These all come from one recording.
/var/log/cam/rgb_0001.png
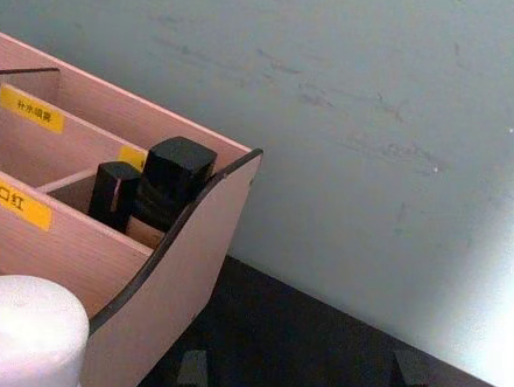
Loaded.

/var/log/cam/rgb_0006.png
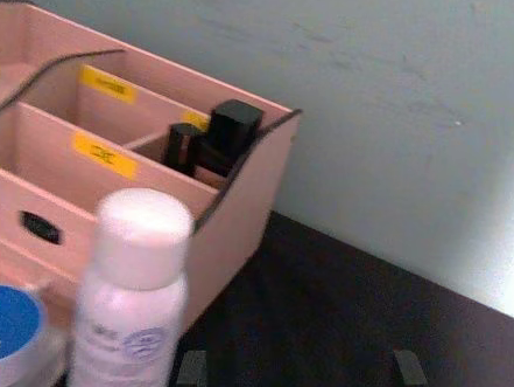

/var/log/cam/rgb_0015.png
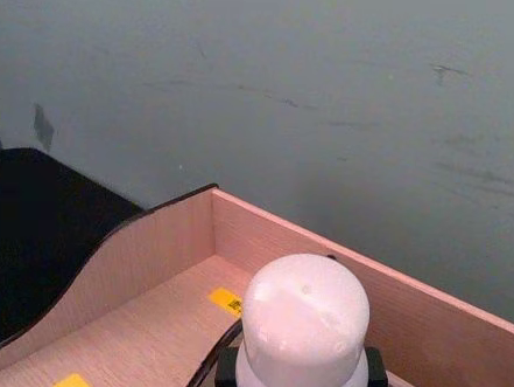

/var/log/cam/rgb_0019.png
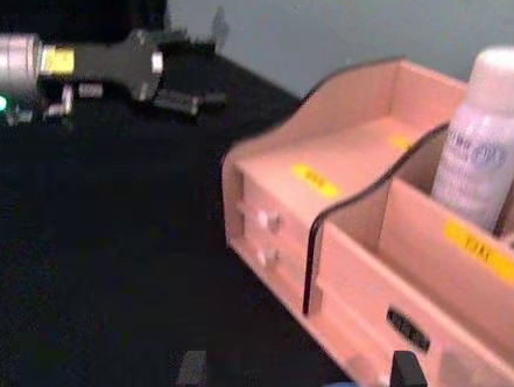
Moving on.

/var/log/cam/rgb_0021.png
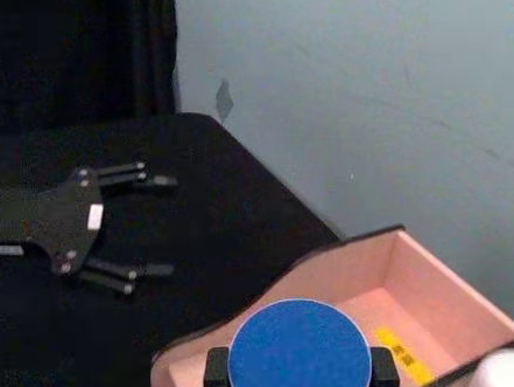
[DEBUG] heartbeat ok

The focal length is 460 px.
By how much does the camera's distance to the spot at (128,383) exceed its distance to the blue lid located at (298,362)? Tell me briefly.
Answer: 21.9 centimeters farther.
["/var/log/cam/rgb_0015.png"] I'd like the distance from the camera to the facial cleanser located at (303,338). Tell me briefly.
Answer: Approximately 11.6 centimeters.
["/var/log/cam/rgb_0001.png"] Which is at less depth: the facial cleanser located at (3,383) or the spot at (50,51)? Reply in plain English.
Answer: The facial cleanser located at (3,383), by the look of it.
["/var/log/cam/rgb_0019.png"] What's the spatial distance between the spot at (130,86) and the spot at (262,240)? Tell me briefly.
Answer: approx 16.4 centimeters
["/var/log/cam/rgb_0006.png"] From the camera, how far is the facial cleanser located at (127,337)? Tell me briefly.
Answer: About 17.7 centimeters.
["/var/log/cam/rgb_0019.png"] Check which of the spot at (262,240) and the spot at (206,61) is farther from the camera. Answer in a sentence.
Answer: That would be the spot at (206,61).
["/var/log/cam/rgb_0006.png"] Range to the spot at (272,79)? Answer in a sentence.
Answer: It's roughly 46.7 centimeters from the lens.
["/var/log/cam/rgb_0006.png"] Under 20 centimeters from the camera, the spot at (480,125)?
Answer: no
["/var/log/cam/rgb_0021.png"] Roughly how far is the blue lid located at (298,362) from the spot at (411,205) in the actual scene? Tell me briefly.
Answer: 32.3 centimeters
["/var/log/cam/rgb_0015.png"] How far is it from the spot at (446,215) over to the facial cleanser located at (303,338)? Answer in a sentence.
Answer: They're about 22.5 centimeters apart.
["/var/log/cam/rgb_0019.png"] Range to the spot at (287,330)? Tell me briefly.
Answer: Roughly 32.8 centimeters.
